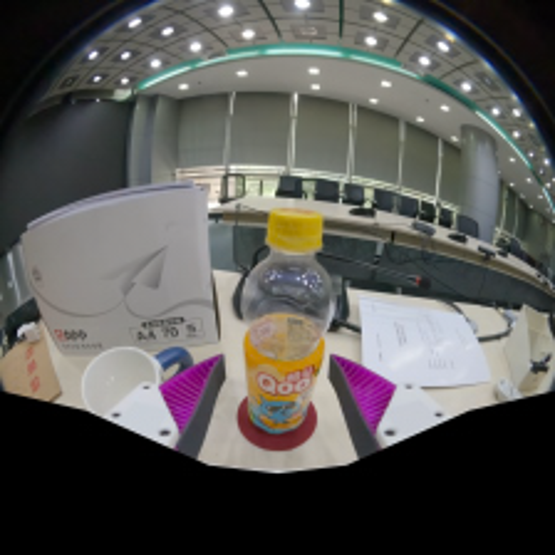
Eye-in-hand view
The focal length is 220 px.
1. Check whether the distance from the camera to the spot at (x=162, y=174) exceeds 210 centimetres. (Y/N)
Y
